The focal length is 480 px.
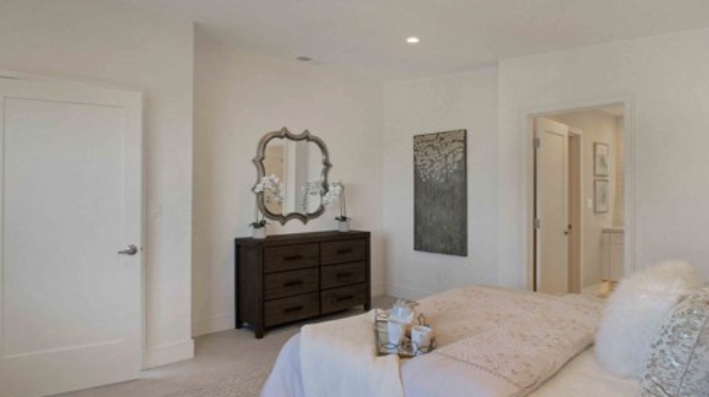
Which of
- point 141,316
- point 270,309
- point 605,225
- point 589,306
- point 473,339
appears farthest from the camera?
point 605,225

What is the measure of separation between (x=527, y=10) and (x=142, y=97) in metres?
2.72

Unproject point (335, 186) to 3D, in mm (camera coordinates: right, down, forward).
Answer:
(-205, -128, 5053)

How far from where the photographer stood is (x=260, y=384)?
3.11 metres

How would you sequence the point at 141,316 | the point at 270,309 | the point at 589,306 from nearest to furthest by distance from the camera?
the point at 589,306 → the point at 141,316 → the point at 270,309

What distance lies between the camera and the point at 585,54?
4.22 m

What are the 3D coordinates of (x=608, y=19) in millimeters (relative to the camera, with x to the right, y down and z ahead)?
(1797, -1274, 3581)

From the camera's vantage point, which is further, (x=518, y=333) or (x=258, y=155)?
(x=258, y=155)

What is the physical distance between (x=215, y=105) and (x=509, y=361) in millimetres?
3389

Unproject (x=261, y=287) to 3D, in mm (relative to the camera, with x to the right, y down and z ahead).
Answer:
(-804, 768, 4118)

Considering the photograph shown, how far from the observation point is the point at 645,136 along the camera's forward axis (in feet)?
13.0

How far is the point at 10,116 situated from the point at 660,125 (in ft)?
14.8

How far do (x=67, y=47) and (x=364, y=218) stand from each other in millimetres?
3520

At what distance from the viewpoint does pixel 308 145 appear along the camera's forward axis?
4.99m

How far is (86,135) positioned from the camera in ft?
9.78

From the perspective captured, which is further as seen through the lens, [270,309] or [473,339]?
[270,309]

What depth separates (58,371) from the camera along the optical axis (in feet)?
9.46

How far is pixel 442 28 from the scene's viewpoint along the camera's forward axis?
378cm

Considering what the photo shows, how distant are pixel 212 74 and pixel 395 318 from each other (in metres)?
3.05

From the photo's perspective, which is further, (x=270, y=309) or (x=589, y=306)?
(x=270, y=309)

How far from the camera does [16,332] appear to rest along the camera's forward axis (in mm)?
2743

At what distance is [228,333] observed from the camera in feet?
13.8

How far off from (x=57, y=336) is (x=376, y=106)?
4.07m
